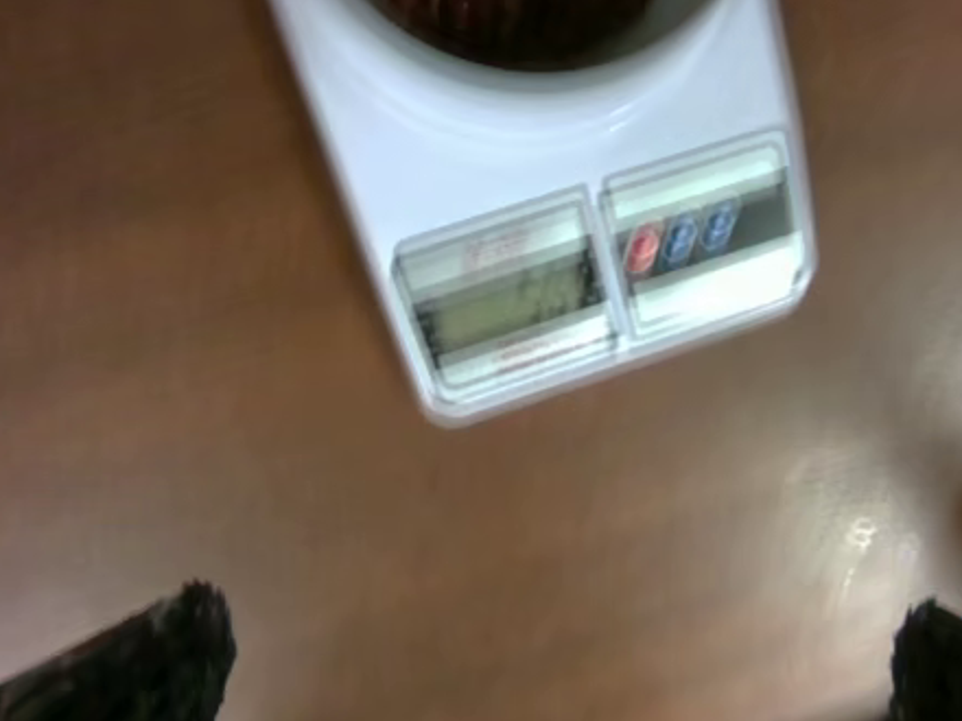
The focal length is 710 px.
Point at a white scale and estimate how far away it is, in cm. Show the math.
Position in the image: (578, 199)
Opposite edges: (352, 214), (789, 65)
Size in pixels = sqrt((789 - 352)^2 + (214 - 65)^2) = 462 px
Actual size: about 15.6 cm
Distance = focal length * actual size / size in pixels = 710 * 15.6 / 462 = 24.0 cm
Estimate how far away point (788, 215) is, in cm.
25.8
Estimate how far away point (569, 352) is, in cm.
25.9
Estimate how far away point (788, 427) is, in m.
0.298
